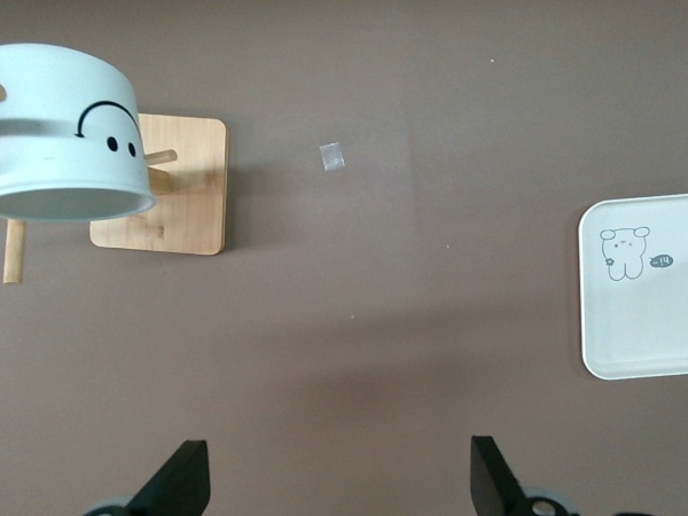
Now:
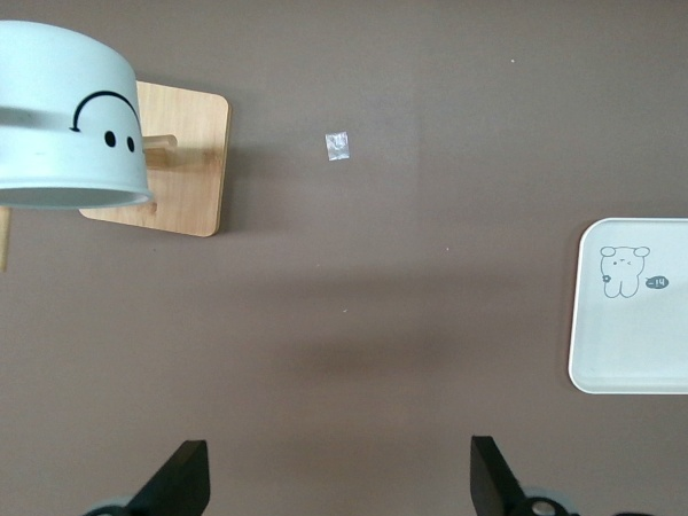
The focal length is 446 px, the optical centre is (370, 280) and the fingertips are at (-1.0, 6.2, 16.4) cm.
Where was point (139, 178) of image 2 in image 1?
[141, 181]
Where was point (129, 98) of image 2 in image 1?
[128, 108]
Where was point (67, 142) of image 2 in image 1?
[72, 147]
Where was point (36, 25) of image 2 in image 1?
[41, 46]
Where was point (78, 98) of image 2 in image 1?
[82, 107]
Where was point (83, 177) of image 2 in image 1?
[88, 178]
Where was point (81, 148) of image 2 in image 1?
[86, 152]
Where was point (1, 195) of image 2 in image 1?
[15, 200]
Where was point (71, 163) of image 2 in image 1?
[77, 166]
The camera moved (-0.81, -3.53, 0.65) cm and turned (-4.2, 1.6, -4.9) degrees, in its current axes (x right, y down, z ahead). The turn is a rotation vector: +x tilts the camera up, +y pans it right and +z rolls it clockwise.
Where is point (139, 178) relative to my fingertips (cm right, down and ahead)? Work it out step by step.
Match in image 1: (141, 181)
Lens distortion: small
With the camera's turn undone = (141, 181) rotated by (4.2, -1.6, 4.9) degrees = (131, 124)
Disparity in y = 124 - 178 = -54 px
Pixels from centre = 124 - 280 = -156 px
Depth = (focal length * move down - pixels from centre * move ahead) / disparity = (446 * (-3.53) - (-156) * 0.65) / (-54) = (-1574.38 - (-101.4)) / (-54) = -1472.98 / (-54) = 27.3 cm
Right of the camera ~ -14.4 cm
Down from the camera ~ -6.2 cm
Offset = (right, down, depth) - fingertips = (-14.4, -6.2, 27.3) - (-1.0, 6.2, 16.4) = (-13.4, -12.4, 10.9) cm
Between the fingers? no
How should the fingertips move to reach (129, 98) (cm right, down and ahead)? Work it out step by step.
Match in image 1: (128, 108)
Lens distortion: small
With the camera's turn undone = (128, 108) rotated by (4.2, -1.6, 4.9) degrees = (121, 44)
Disparity in y = 44 - 98 = -54 px
Pixels from centre = 44 - 280 = -236 px
Depth = (focal length * move down - pixels from centre * move ahead) / disparity = (446 * (-3.53) - (-236) * 0.65) / (-54) = (-1574.38 - (-153.4)) / (-54) = -1420.98 / (-54) = 26.3 cm
Right of the camera ~ -14.4 cm
Down from the camera ~ -10.9 cm
Offset = (right, down, depth) - fingertips = (-14.4, -10.9, 26.3) - (-1.0, 6.2, 16.4) = (-13.4, -17.1, 9.9) cm
Between the fingers? no
